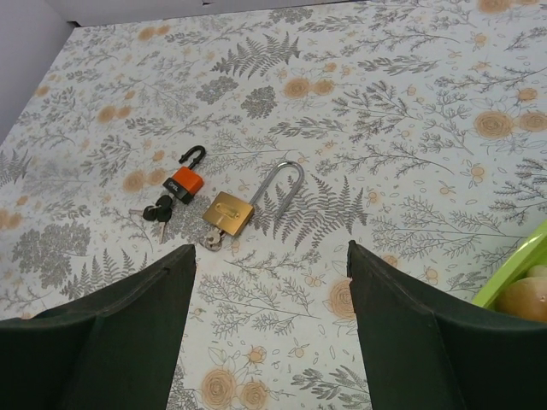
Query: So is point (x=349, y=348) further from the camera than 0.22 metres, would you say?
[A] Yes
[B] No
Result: [A]
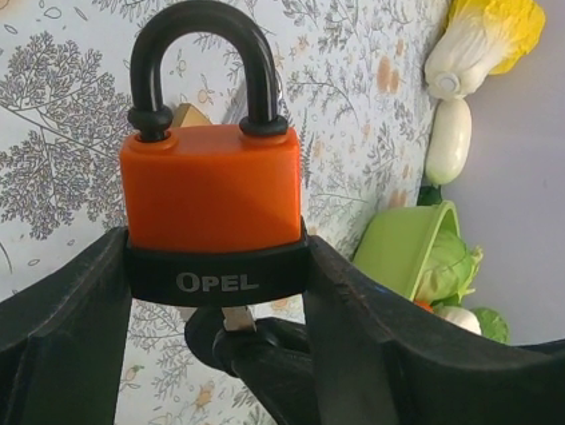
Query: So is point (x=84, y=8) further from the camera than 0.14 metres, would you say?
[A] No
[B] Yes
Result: [B]
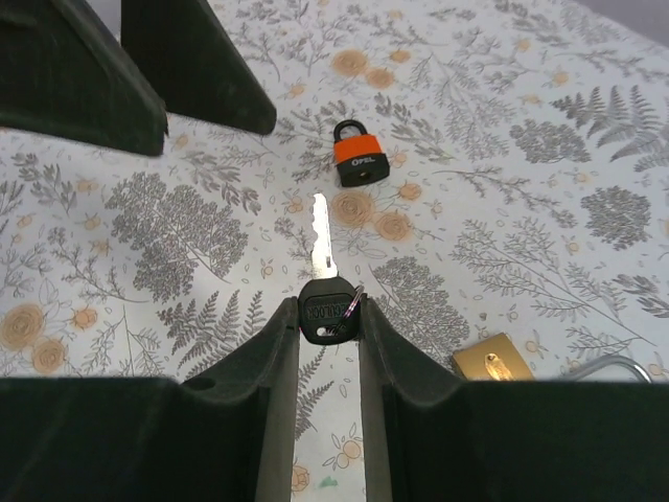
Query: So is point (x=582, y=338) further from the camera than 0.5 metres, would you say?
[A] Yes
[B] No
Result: [B]
